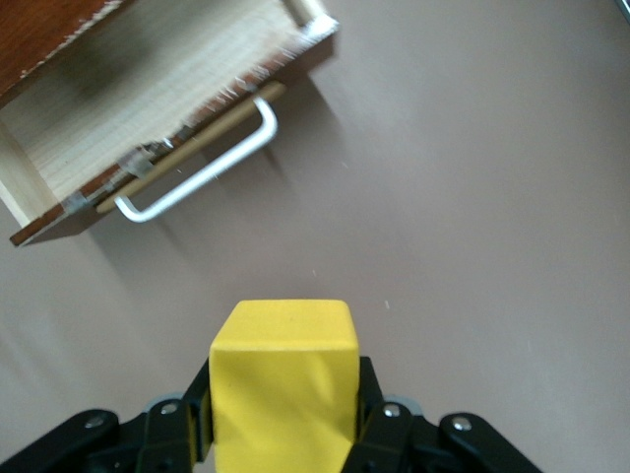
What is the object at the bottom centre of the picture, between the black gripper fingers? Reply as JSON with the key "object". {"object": "yellow block"}
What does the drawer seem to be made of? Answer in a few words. Wood, or a wood-like material
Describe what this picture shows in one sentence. A black gripper holds a yellow block above a plain greyish surface, with an open wooden drawer with a metal handle at the upper left.
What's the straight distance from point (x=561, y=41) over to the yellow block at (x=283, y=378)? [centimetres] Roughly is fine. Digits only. 52
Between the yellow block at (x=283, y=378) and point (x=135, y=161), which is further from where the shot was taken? point (x=135, y=161)
